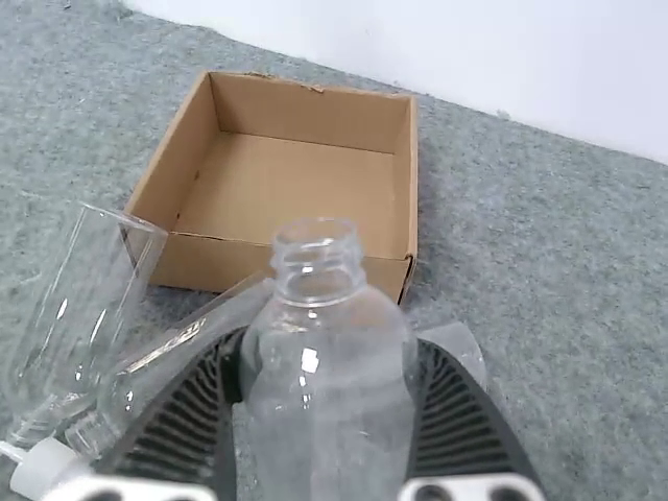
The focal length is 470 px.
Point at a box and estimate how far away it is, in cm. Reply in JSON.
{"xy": [189, 168], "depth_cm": 32.6}
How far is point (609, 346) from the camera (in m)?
0.283
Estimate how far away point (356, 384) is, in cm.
11.0
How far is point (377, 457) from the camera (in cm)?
11.3
